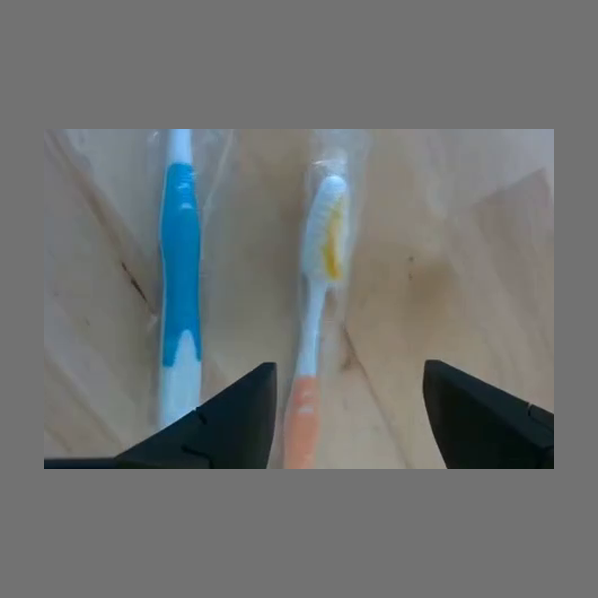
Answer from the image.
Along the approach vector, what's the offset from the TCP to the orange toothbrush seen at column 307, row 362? Something like 2.2 centimetres.
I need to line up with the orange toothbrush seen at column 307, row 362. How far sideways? Looks like 1.6 centimetres left.
